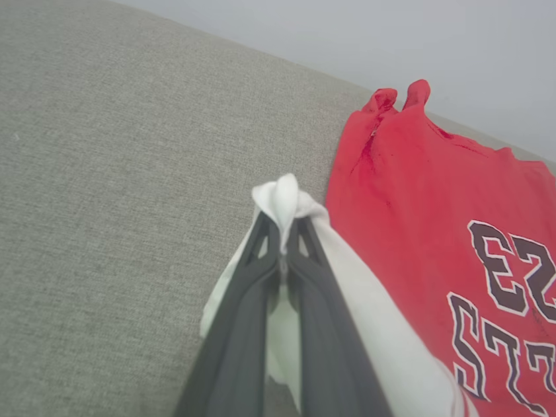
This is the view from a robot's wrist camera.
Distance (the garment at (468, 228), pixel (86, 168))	29.5 cm
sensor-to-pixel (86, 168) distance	21.0 cm
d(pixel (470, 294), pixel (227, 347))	22.7 cm
